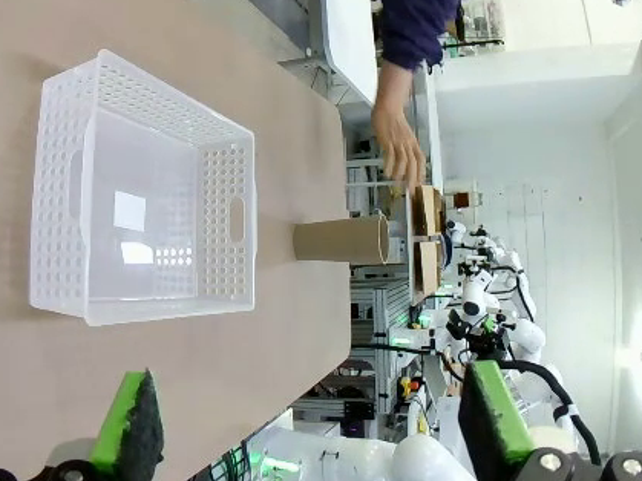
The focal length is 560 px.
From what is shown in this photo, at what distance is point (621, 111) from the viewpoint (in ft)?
13.672

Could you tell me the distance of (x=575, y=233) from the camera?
181.11 inches

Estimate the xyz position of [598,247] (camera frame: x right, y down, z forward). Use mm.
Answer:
(2479, 85, 4557)

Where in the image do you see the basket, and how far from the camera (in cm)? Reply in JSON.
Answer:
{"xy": [63, 153], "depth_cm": 45.4}

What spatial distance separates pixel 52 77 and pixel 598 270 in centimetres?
496.3

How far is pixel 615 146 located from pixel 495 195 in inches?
47.98

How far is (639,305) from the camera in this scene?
4079 mm

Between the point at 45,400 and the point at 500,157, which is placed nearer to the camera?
the point at 45,400

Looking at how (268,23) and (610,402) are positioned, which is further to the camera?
(610,402)

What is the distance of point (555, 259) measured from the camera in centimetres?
467.7

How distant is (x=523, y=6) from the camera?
12.807 ft

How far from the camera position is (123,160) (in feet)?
2.003

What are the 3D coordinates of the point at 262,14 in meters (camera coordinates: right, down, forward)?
(-0.278, -1.112, 2.574)

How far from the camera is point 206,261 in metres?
0.774

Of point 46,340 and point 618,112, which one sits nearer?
point 46,340

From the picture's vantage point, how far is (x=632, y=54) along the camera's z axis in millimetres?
3700

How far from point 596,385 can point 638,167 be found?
6.688ft

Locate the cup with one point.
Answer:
[342,239]

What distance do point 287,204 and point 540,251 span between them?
13.268 ft
